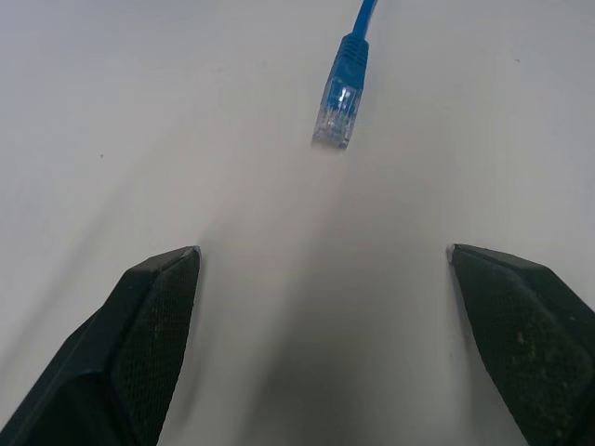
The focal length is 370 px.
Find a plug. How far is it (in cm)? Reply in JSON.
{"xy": [342, 98], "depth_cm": 11.0}
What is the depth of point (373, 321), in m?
0.10
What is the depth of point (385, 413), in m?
0.09
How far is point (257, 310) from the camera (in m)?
0.10
